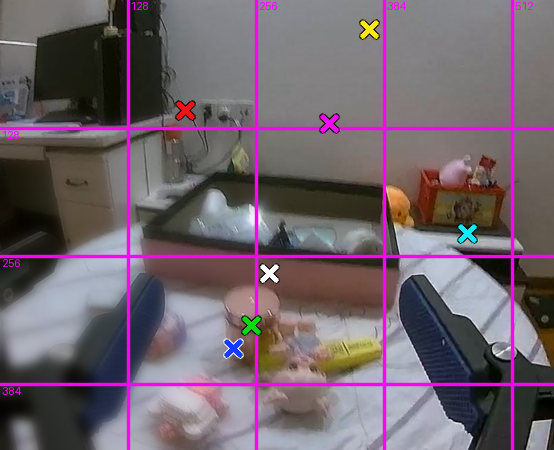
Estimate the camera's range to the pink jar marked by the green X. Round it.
0.3 metres
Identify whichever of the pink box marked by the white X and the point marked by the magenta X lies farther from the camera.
the point marked by the magenta X
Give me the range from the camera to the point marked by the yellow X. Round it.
1.3 metres
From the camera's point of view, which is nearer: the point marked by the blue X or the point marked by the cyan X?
the point marked by the blue X
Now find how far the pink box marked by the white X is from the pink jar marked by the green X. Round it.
0.1 metres
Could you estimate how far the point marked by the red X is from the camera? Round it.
1.6 metres
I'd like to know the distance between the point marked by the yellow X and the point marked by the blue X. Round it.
1.4 metres
